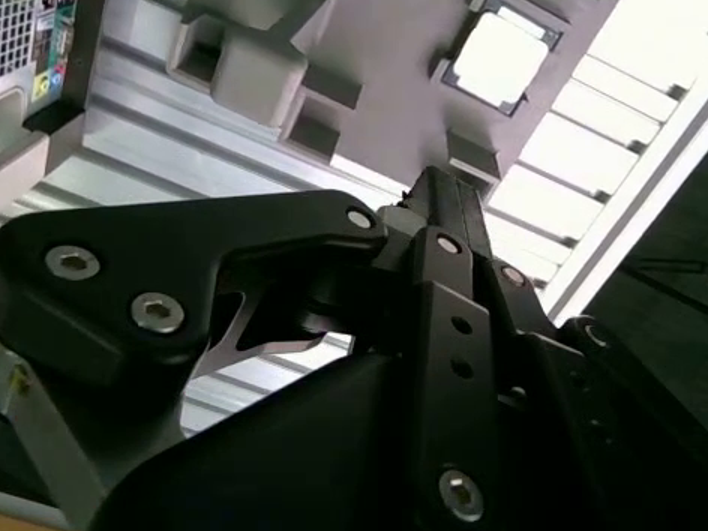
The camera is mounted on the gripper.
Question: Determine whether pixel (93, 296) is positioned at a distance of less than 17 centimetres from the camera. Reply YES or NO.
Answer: YES.

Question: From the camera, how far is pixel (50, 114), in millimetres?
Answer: 353 millimetres.

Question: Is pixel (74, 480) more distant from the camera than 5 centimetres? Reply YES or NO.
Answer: YES.

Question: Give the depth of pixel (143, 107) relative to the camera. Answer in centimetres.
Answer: 38.5 centimetres.

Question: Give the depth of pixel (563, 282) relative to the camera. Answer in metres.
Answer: 0.427 metres.

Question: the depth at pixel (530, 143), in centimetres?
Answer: 37.0 centimetres.

